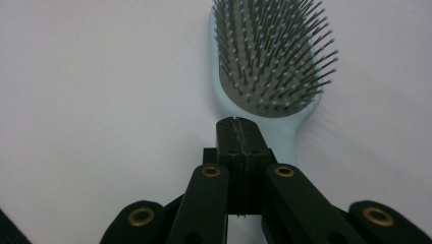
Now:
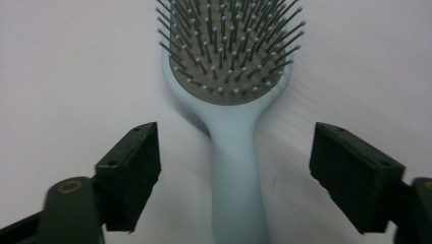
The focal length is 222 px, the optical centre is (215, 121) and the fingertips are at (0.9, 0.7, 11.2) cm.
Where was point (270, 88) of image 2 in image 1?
[305, 105]
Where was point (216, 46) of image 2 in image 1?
[259, 60]
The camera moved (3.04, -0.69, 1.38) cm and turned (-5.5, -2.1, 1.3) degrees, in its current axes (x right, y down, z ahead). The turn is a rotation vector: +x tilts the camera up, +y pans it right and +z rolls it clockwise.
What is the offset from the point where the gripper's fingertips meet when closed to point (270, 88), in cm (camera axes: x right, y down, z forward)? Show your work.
Match in image 1: (305, 105)
Lens distortion: small
Without the rotation = (305, 105) rotated by (5.5, 2.1, -1.3) degrees = (315, 81)
Disparity in x = 315 - 270 = 45 px
Pixels from centre = 315 - 215 = 100 px
Depth = (focal length · move right - pixels from centre · move ahead) / disparity = (222 · 3.04 - 100 · 1.38) / 45 = (674.88 - 138) / 45 = 536.88 / 45 = 11.9 cm
Right of the camera = (x - centre x) · depth / focal length = (270 - 215) · 11.9 / 222 = 2.9 cm
Down from the camera = (y - centre y) · depth / focal length = (88 - 121) · 11.9 / 222 = -1.8 cm
Offset = (right, down, depth) - fingertips = (2.9, -1.8, 11.9) - (0.9, 0.7, 11.2) = (2.0, -2.5, 0.7) cm
Would the fingertips close on that exact spot? no
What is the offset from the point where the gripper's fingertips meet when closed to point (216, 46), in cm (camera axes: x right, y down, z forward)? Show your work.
Match in image 1: (259, 60)
Lens distortion: small
Without the rotation = (259, 60) rotated by (5.5, 2.1, -1.3) degrees = (267, 35)
Disparity in x = 267 - 216 = 51 px
Pixels from centre = 267 - 215 = 52 px
Depth = (focal length · move right - pixels from centre · move ahead) / disparity = (222 · 3.04 - 52 · 1.38) / 51 = (674.88 - 71.76) / 51 = 603.12 / 51 = 11.8 cm
Right of the camera = (x - centre x) · depth / focal length = (216 - 215) · 11.8 / 222 = 0.1 cm
Down from the camera = (y - centre y) · depth / focal length = (46 - 121) · 11.8 / 222 = -4.0 cm
Offset = (right, down, depth) - fingertips = (0.1, -4.0, 11.8) - (0.9, 0.7, 11.2) = (-0.8, -4.7, 0.6) cm
Would the fingertips close on that exact spot? no
